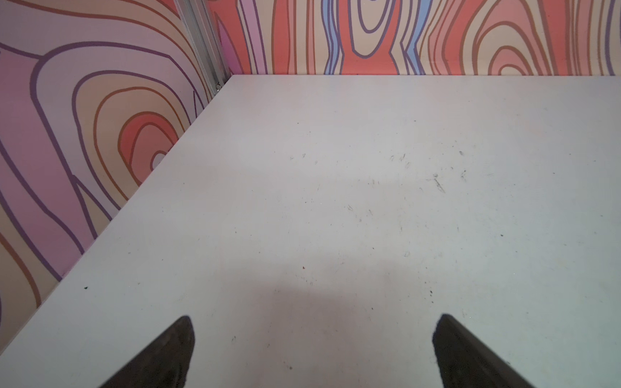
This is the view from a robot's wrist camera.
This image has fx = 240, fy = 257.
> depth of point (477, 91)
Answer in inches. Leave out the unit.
12.4
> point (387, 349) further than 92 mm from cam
yes
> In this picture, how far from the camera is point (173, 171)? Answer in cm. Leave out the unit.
27.7
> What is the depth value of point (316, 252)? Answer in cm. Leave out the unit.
19.5
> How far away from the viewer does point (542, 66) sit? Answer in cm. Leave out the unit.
35.0
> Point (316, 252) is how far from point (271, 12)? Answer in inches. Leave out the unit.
14.6
